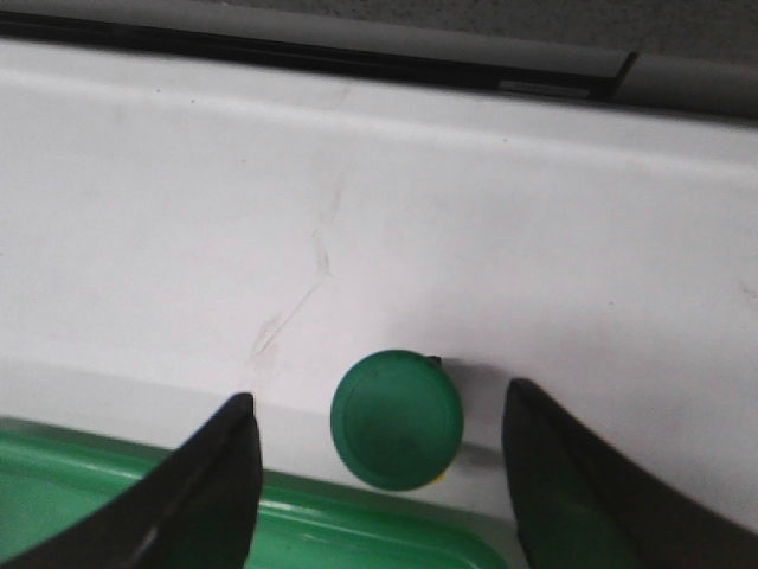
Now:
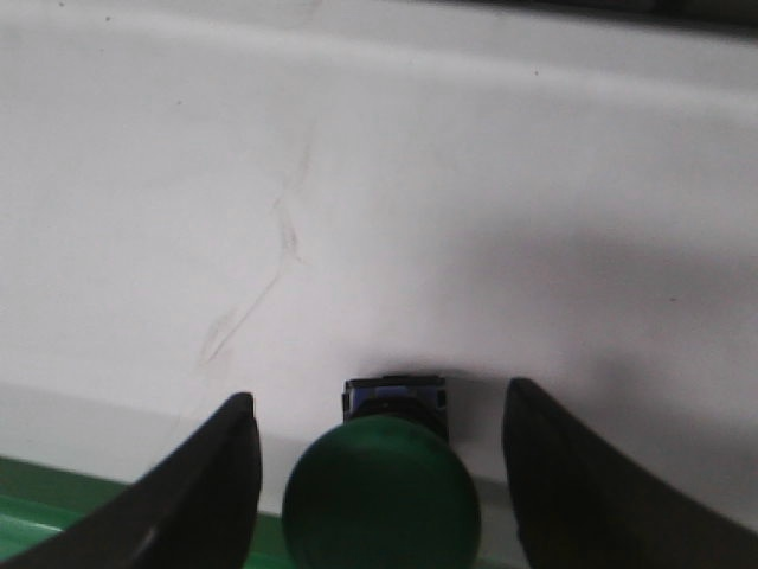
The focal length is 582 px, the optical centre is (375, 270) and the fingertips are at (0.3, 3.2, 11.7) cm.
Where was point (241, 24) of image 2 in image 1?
[290, 106]
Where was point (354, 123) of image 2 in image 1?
[373, 176]
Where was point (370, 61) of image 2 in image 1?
[385, 132]
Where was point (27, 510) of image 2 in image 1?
[111, 460]
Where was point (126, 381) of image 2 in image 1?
[192, 370]
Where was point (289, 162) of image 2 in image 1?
[323, 205]
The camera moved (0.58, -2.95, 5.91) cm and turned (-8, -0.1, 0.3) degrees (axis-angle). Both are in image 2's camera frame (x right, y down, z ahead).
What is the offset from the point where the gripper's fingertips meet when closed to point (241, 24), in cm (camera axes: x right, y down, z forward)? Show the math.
In image 1: (290, 106)
Lens distortion: small
Corrected for the turn = (290, 106) rotated by (8, 0.1, -0.3) degrees = (286, 15)
Shift in x = 286 − 241 = 45 px
Pixels from centre = 286 − 375 = -89 px
Depth = (focal length × move right − pixels from centre × move ahead) / shift = (582 × 0.58 − (-89) × 5.91) / 45 = (337.56 − (-525.99)) / 45 = 863.55 / 45 = 19.2 cm
Right of the camera = (x − centre x) × depth / focal length = (241 − 375) × 19.2 / 582 = -4.4 cm
Down from the camera = (y − centre y) × depth / focal length = (24 − 270) × 19.2 / 582 = -8.1 cm
Offset = (right, down, depth) − fingertips = (-4.4, -8.1, 19.2) − (0.3, 3.2, 11.7) = (-4.7, -11.3, 7.5) cm
Between the fingers? no
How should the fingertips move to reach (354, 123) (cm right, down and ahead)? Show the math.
In image 1: (373, 176)
Lens distortion: small
Corrected for the turn = (373, 176) rotated by (8, 0.1, -0.3) degrees = (373, 90)
Shift in y = 90 − 123 = -33 px
Pixels from centre = 90 − 270 = -180 px
Depth = (focal length × move down − pixels from centre × move ahead) / shift = (582 × (-2.95) − (-180) × 5.91) / (-33) = (-1716.9 − (-1063.8)) / (-33) = -653.1 / (-33) = 19.8 cm
Right of the camera = (x − centre x) × depth / focal length = (354 − 375) × 19.8 / 582 = -0.7 cm
Down from the camera = (y − centre y) × depth / focal length = (123 − 270) × 19.8 / 582 = -5.0 cm
Offset = (right, down, depth) − fingertips = (-0.7, -5.0, 19.8) − (0.3, 3.2, 11.7) = (-1.0, -8.2, 8.1) cm
Between the fingers? no
